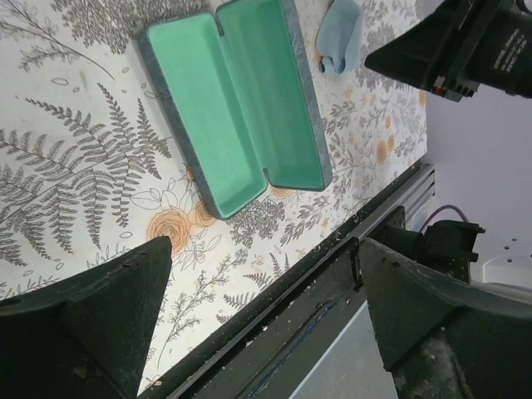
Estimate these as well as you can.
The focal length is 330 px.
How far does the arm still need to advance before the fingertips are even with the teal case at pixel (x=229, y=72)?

The teal case at pixel (x=229, y=72): 18.6 centimetres.

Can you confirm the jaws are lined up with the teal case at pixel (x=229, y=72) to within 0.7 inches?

no

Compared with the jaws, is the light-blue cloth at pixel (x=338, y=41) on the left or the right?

Right, no doubt.

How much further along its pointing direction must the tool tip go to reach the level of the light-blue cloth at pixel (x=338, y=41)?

32.6 centimetres more.

